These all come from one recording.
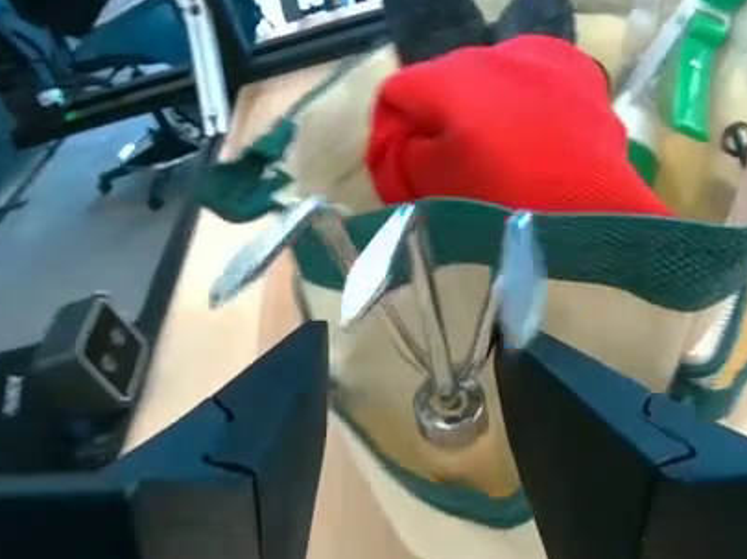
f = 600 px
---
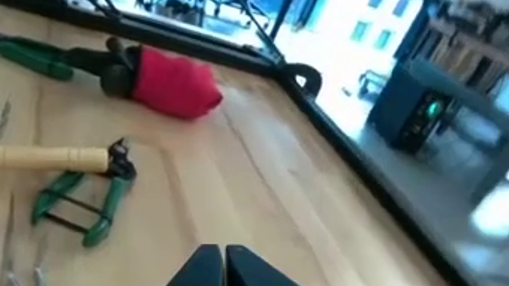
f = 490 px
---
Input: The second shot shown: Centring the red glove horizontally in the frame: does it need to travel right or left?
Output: right
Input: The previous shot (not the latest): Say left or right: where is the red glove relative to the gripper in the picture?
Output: right
